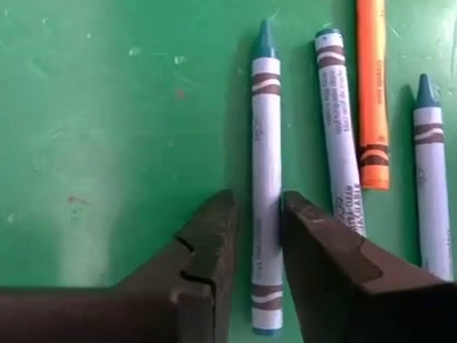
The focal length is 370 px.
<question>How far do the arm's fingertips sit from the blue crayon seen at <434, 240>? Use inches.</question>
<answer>2.0 in</answer>
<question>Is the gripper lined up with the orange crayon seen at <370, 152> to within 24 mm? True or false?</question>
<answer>false</answer>
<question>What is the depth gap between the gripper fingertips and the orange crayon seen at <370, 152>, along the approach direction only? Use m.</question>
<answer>0.007 m</answer>
